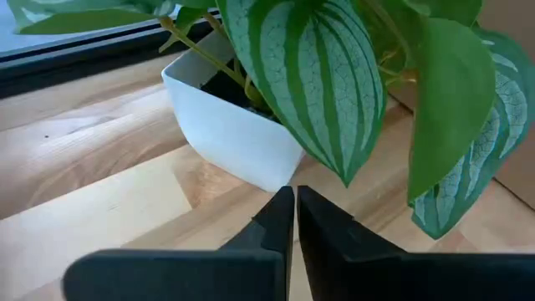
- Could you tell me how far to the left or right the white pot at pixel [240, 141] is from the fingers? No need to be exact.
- Left by 3cm
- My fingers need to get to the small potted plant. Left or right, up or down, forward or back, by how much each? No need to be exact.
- Right by 0cm; up by 6cm; back by 1cm
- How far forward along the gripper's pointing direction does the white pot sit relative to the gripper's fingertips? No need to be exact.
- 4cm
